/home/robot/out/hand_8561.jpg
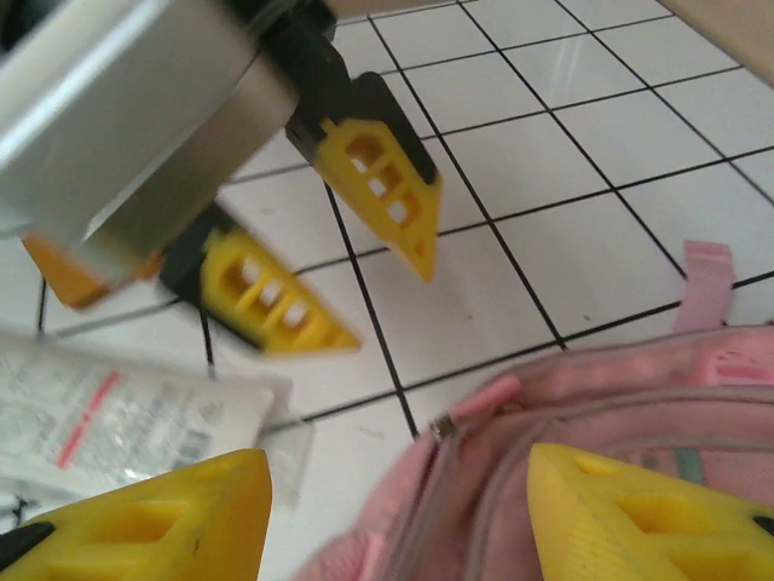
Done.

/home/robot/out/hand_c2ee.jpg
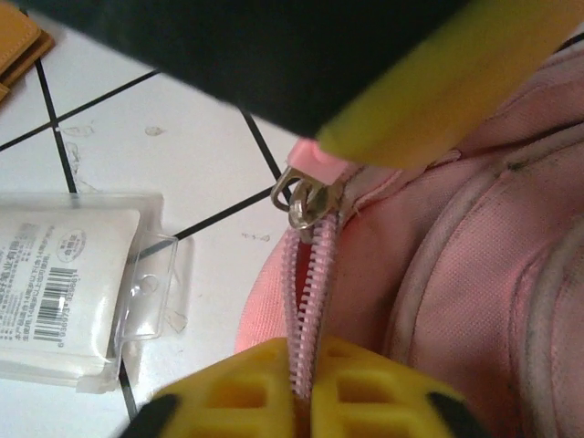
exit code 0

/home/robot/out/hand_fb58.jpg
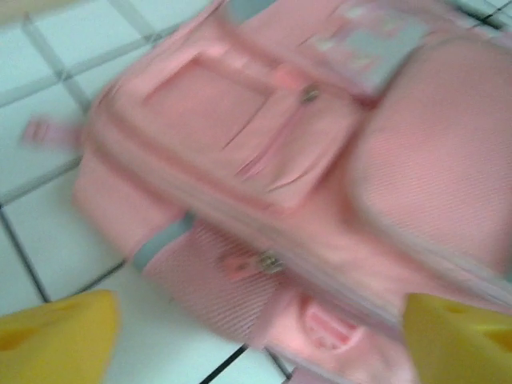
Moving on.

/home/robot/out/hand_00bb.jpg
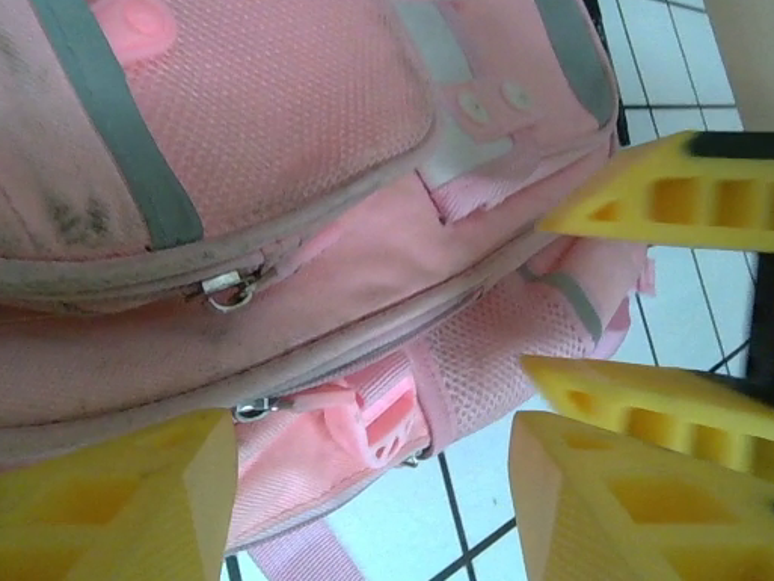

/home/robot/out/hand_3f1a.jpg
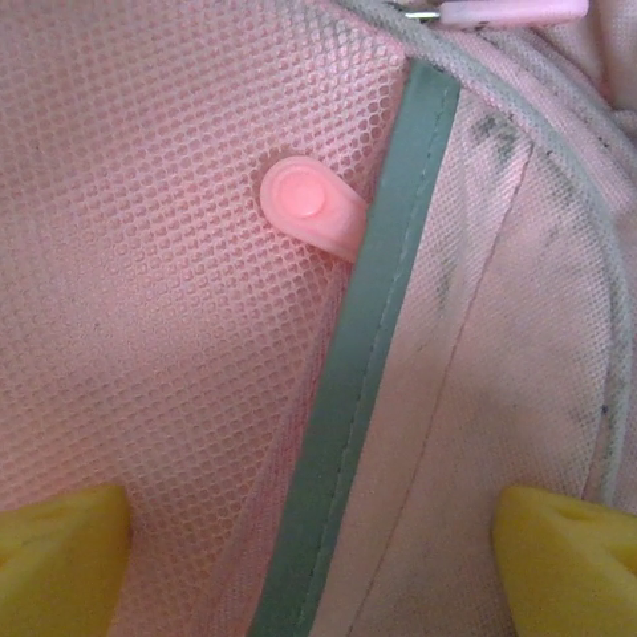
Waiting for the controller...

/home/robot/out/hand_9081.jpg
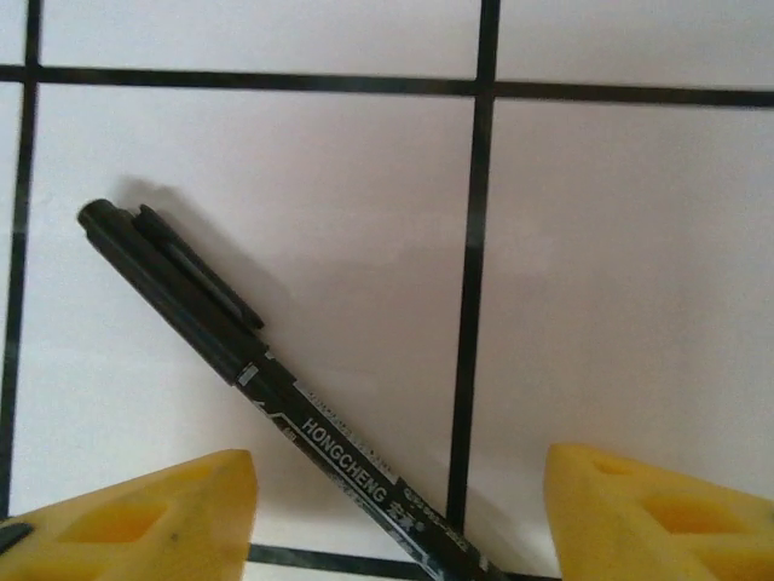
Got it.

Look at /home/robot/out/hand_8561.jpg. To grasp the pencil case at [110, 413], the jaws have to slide left.
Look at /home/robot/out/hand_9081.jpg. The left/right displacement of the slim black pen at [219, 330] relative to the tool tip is 3.6cm left.
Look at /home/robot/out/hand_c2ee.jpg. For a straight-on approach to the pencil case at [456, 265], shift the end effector 4.1cm right and 2.1cm up.
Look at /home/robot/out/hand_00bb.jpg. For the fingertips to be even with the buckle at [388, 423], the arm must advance 6.0cm.
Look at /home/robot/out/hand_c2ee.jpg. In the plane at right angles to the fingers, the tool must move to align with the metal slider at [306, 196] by 0.1cm right and 4.5cm up.
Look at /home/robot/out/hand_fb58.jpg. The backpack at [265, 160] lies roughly 13.0cm from the fingertips.
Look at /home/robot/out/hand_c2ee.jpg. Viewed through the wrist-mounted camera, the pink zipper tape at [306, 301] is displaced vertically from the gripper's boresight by 2.4cm up.
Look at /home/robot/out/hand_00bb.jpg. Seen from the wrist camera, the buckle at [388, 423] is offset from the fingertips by 0.6cm right.
